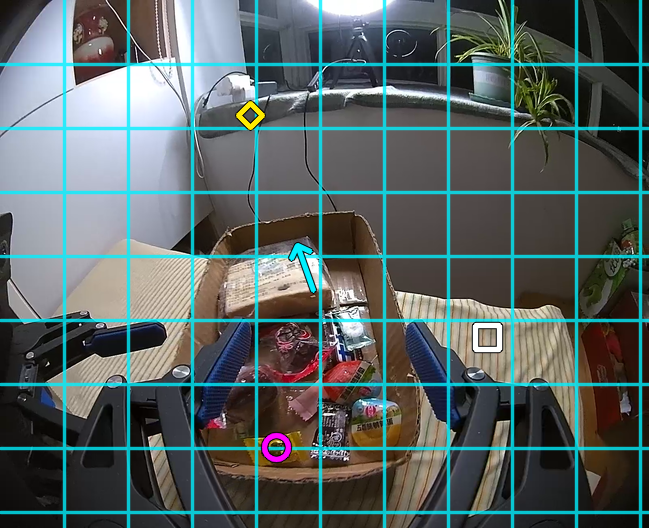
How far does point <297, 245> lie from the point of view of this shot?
The camera is 0.268 meters from point <297, 245>.
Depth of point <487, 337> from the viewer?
Approximately 0.206 meters.
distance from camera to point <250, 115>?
About 0.498 meters from the camera.
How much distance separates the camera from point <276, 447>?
Roughly 0.142 meters from the viewpoint.
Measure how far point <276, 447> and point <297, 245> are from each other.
Just about 0.198 meters.
